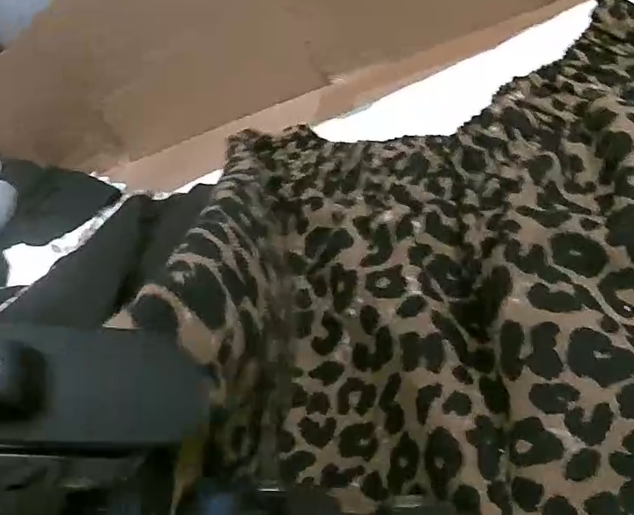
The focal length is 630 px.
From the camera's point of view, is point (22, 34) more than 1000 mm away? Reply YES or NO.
NO.
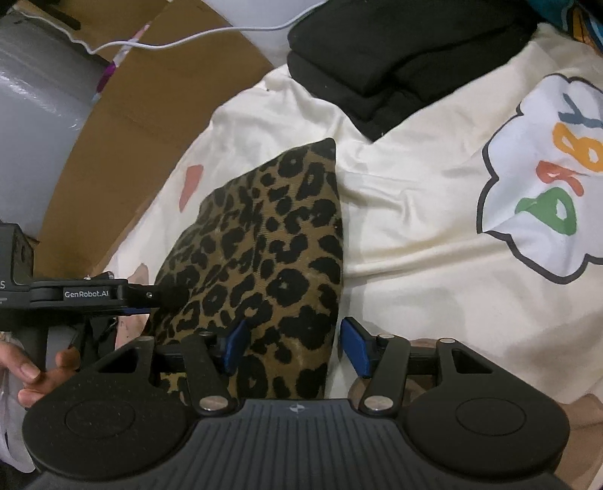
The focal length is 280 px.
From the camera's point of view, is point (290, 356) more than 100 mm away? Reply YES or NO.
YES.
